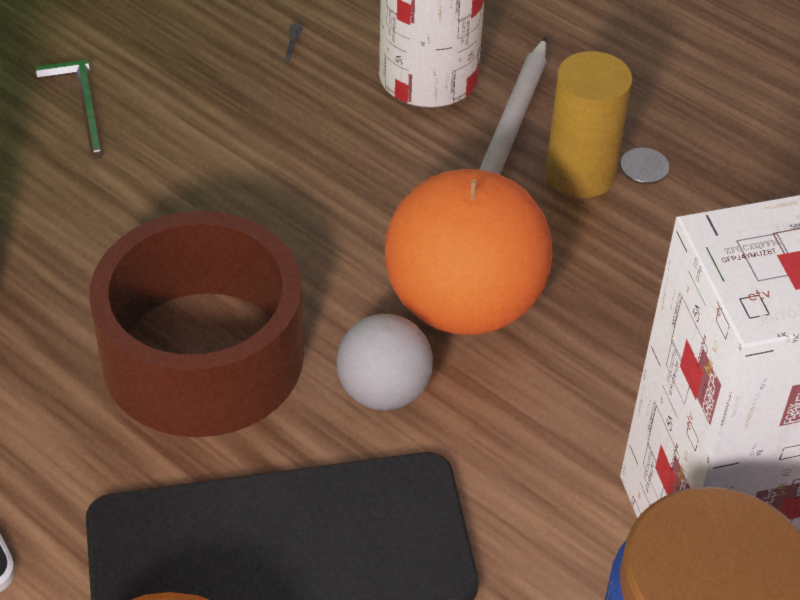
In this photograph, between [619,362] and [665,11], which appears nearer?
[619,362]

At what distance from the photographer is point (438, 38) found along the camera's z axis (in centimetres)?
82.8

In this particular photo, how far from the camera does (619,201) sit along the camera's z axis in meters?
0.83

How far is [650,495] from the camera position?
680 mm

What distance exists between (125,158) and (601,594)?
13.26 inches

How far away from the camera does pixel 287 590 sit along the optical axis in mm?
668

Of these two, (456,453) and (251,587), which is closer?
(251,587)

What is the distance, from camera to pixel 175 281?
0.77 m

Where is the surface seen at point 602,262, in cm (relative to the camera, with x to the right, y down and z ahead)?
(9.9, -1.8, 80.0)

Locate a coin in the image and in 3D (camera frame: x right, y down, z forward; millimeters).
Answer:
(644, 166), at (125, -68, 842)

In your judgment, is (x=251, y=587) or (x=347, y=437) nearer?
(x=251, y=587)

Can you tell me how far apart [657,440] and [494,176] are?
0.15 m

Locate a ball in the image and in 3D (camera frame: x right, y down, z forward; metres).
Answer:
[384, 362], at (-0.007, 0.027, 0.708)

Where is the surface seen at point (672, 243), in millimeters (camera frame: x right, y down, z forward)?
(100, -21, 602)

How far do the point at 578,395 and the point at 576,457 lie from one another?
3.5cm

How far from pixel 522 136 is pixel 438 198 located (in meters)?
0.14

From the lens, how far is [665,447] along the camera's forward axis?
2.134 feet

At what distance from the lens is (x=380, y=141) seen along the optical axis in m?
0.85

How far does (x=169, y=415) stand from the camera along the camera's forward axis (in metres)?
0.72
